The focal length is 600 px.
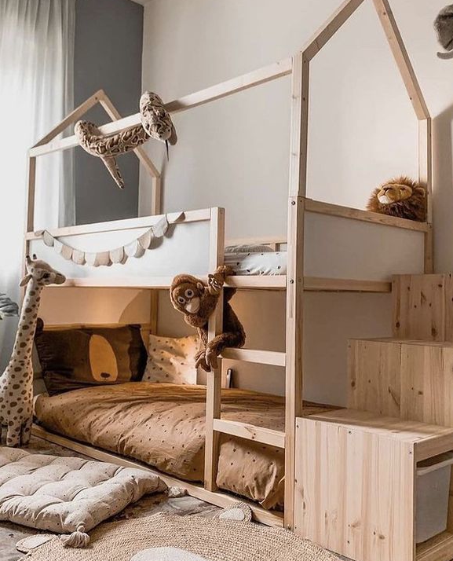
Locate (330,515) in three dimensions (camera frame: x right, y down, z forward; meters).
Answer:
(0.30, 0.69, 1.74)

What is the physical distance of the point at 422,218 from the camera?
244 cm

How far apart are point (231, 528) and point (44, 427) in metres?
1.41

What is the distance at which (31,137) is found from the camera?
3275mm

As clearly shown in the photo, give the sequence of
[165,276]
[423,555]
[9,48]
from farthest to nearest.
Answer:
[9,48]
[165,276]
[423,555]

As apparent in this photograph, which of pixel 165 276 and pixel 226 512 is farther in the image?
pixel 165 276

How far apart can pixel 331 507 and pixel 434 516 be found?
11.4 inches

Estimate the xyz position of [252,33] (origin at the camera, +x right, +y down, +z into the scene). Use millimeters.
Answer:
(138, -1318, 3266)

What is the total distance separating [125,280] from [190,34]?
182cm

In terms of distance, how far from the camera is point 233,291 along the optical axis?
2.16 m

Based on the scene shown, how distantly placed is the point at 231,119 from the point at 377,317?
1416 mm

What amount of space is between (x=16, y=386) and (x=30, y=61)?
5.83 ft

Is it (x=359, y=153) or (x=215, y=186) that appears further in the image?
(x=215, y=186)

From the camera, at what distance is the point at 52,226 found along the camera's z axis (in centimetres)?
332

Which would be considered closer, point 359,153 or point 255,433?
point 255,433

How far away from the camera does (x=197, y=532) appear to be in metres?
1.79

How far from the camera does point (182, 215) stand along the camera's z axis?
2.27m

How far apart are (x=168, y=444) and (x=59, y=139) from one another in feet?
6.50

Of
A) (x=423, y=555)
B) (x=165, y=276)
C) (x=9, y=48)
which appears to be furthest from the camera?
(x=9, y=48)

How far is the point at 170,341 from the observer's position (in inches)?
129

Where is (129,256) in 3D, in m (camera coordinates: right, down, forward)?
(-0.40, -0.10, 2.51)

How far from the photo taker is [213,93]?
2223 millimetres

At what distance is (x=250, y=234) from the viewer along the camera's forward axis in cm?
317
